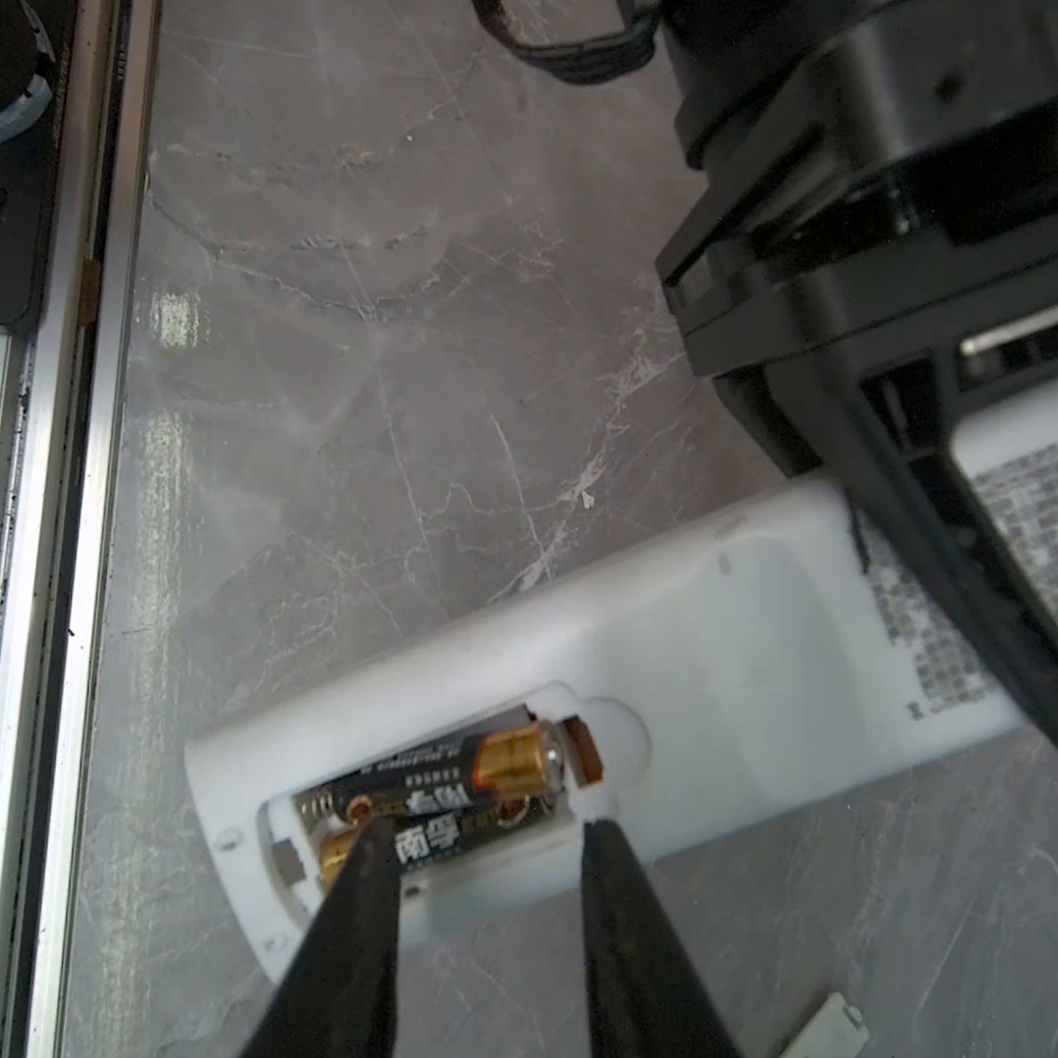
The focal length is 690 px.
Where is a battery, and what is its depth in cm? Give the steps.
Pixel: (495, 766)
Edge pixels: (300, 802), (564, 754)
Apparent size = sqrt((564 - 300)**2 + (802 - 754)**2) = 268 px
True size ~ 4.8 cm
Depth = focal length * true size / apparent size = 690 * 4.8 / 268 = 12.4 cm
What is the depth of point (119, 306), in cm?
28.0
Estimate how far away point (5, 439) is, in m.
0.263
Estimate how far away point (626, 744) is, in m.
0.115
